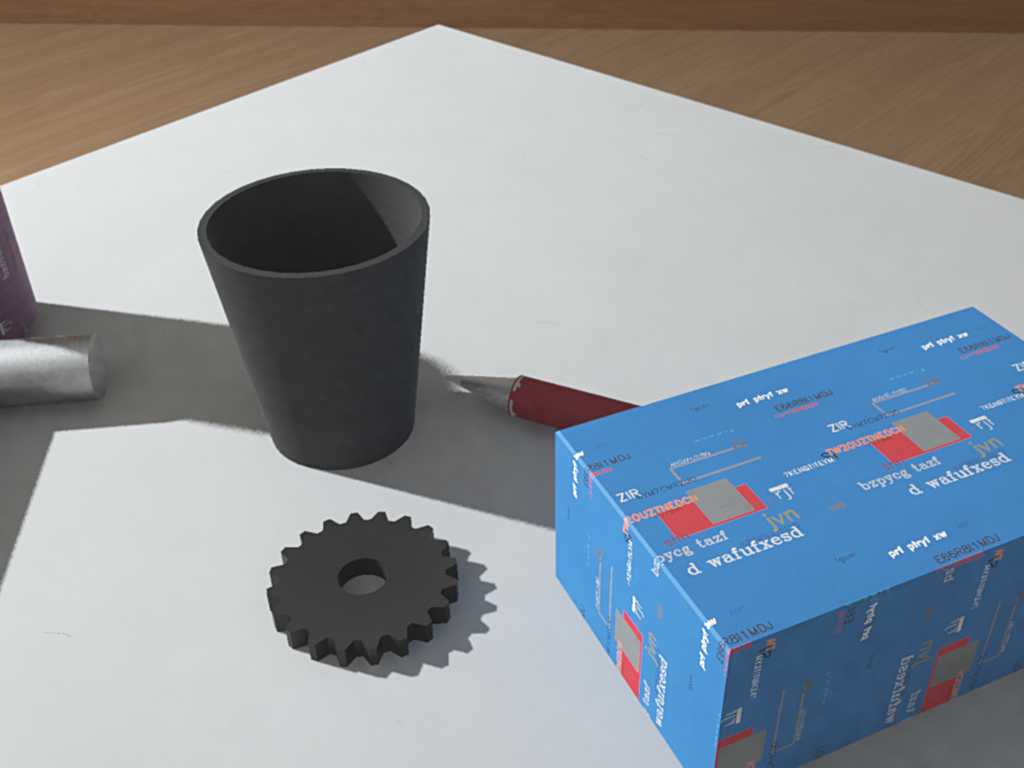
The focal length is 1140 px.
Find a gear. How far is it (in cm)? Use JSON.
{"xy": [371, 616], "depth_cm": 35.2}
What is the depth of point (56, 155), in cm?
256.5
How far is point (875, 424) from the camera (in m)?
0.34
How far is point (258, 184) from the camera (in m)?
0.41
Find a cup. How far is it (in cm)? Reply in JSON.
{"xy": [325, 324], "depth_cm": 37.3}
